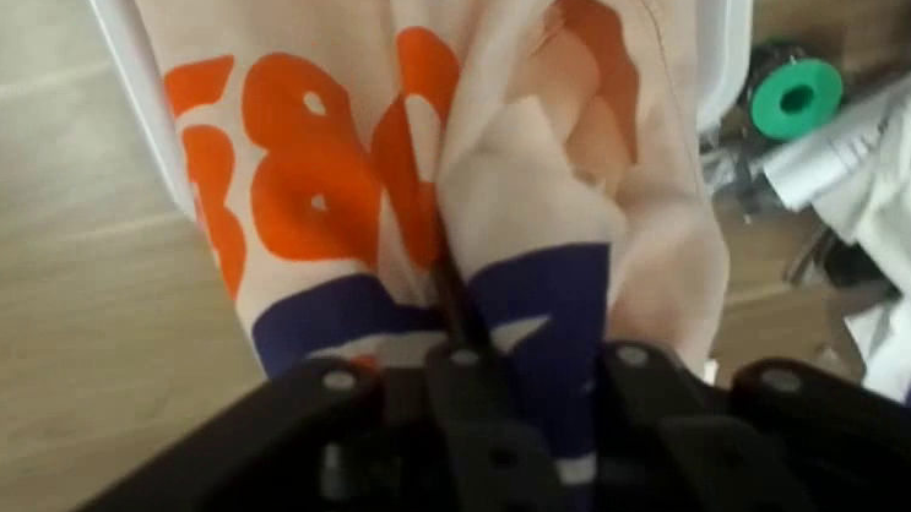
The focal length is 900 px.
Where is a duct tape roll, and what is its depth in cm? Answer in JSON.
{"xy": [797, 83], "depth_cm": 48.4}
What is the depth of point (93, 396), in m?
0.650
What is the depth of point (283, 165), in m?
0.162
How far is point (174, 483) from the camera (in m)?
0.100
